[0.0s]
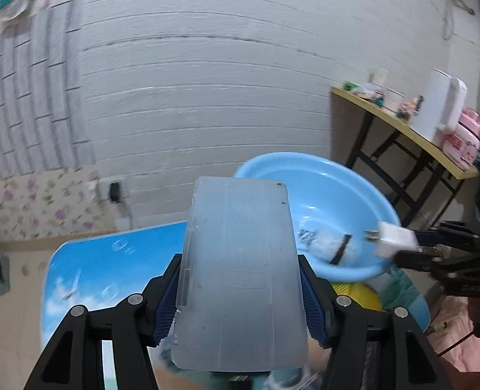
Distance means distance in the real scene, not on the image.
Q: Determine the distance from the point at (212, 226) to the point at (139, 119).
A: Around 24.4 inches.
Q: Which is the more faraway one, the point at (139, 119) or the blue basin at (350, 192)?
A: The point at (139, 119).
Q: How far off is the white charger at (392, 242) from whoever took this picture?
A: Around 6.4 inches.
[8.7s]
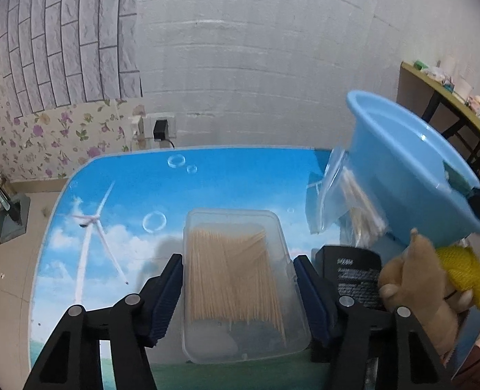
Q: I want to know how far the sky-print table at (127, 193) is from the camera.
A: Around 7.3 inches.
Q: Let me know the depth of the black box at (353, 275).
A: Around 5.0 inches.
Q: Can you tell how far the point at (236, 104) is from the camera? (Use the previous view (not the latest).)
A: Around 26.0 inches.
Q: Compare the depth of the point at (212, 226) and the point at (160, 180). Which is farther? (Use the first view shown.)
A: The point at (160, 180).
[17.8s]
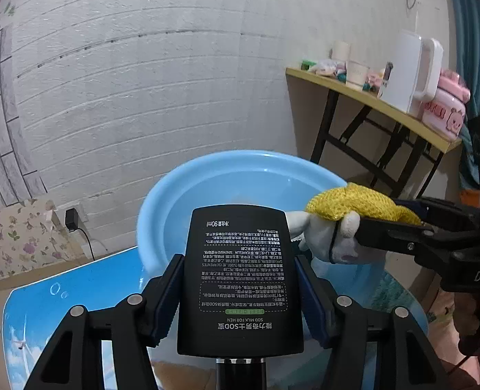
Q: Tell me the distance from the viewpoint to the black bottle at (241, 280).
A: Around 3.8 inches.
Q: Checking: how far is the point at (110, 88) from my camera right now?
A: Around 17.3 inches.
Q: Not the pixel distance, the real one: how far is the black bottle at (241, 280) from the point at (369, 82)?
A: Around 29.7 inches.
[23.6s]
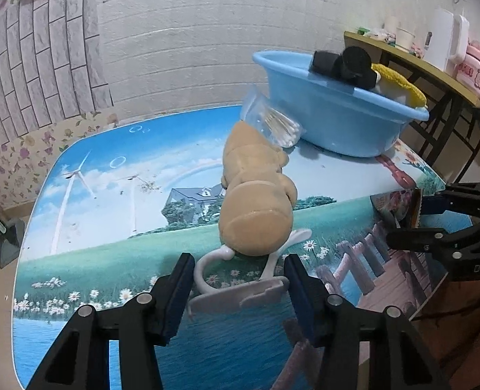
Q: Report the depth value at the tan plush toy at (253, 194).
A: Around 4.6 inches.
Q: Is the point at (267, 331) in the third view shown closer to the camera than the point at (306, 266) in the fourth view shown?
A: Yes.
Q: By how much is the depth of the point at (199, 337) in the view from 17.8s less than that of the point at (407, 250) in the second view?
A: 1.1 inches.
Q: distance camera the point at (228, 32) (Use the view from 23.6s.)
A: Around 21.2 inches.
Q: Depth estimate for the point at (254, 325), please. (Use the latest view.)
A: Around 4.2 inches.
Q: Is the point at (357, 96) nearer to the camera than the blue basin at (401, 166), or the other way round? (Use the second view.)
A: The blue basin at (401, 166).
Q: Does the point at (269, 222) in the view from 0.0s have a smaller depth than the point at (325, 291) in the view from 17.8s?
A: No.
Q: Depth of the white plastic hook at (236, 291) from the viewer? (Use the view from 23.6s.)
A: Around 4.4 inches.
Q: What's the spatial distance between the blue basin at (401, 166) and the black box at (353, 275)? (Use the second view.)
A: Around 3.7 inches.
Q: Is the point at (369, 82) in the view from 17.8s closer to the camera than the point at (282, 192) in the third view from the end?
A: No.
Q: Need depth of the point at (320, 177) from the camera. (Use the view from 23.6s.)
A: Around 8.1 inches.
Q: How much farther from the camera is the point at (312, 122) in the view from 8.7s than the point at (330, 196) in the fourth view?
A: 20.7 inches.
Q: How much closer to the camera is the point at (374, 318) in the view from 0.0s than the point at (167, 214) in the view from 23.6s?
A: 4.1 inches.
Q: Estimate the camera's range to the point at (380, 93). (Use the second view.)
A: Around 23.8 inches.
